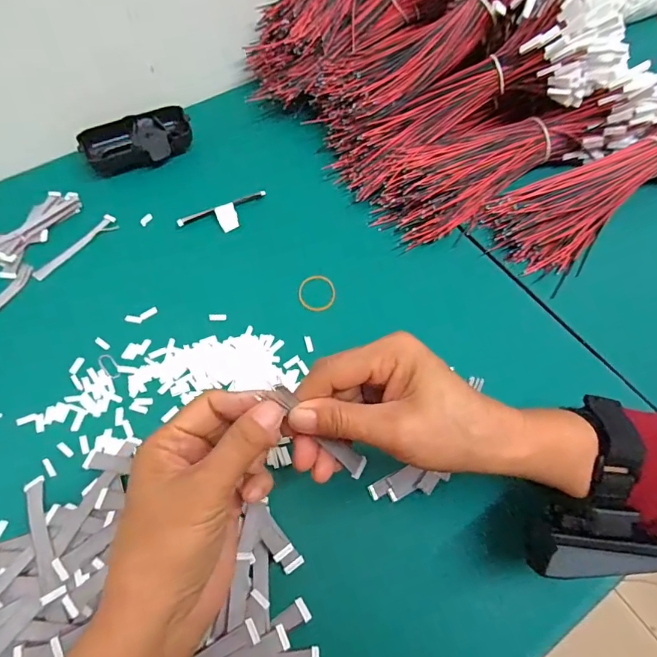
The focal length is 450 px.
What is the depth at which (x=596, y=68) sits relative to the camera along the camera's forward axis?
39.6 cm

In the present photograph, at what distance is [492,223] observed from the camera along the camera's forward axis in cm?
42.2

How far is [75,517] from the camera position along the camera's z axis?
29.8 centimetres

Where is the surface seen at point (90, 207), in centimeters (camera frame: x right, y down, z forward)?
(-23.3, -11.9, 44.4)

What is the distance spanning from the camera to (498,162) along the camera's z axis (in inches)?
16.89

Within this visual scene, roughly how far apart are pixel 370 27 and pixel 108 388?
44.2 centimetres

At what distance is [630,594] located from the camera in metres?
0.931

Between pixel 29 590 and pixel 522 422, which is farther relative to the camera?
pixel 29 590

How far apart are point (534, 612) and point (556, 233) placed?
1.005ft

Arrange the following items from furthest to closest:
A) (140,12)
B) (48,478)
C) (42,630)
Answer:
(140,12)
(48,478)
(42,630)

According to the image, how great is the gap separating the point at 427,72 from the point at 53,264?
1.307 feet

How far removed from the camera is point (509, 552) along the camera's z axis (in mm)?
291

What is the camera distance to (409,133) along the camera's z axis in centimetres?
43.2

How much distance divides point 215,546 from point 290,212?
1.058 ft

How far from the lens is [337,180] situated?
45.8cm

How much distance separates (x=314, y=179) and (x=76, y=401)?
0.973ft

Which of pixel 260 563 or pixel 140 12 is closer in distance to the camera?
pixel 260 563

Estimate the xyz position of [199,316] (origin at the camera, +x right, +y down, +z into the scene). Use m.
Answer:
(-0.111, -0.010, 0.387)

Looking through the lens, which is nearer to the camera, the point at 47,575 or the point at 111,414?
the point at 47,575

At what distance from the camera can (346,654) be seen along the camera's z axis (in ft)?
0.880

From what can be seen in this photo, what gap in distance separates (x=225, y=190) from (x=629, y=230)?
2.474ft

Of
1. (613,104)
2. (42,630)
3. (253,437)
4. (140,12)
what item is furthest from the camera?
(140,12)

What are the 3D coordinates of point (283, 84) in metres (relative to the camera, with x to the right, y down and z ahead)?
(-0.049, -0.261, 0.487)
